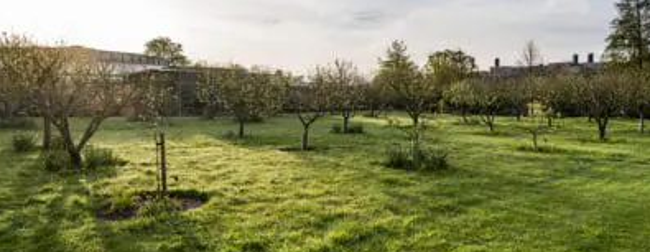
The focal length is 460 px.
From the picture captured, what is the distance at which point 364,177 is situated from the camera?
10.8 m

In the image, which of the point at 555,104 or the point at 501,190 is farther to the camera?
the point at 555,104

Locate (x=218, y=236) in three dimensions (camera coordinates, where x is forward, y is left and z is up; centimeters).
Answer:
(651, 148, -153)

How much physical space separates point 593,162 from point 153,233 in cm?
1209

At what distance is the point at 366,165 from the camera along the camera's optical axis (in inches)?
490

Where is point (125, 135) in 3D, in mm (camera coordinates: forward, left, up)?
(21492, 9130, -443)

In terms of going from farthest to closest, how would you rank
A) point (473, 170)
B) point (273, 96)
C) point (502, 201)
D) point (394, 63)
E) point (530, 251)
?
point (394, 63) → point (273, 96) → point (473, 170) → point (502, 201) → point (530, 251)

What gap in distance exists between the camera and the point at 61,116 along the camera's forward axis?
40.2 feet

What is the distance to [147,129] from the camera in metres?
25.1

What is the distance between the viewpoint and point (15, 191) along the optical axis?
30.9 ft

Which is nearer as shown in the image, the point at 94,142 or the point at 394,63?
the point at 94,142

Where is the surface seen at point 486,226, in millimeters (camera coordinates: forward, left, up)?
(6877, -2420, -1500)

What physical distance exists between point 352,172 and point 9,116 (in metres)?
22.5

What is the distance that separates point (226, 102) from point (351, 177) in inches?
521

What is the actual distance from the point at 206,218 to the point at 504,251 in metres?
4.43

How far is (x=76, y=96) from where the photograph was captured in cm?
1306

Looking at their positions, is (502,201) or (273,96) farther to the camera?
(273,96)

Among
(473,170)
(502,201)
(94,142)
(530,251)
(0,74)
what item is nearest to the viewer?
(530,251)

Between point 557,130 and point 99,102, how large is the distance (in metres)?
22.1

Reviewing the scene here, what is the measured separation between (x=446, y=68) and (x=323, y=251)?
43.6 m

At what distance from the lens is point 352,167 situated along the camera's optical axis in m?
12.3

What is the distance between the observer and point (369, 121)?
108 feet

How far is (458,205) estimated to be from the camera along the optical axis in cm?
817
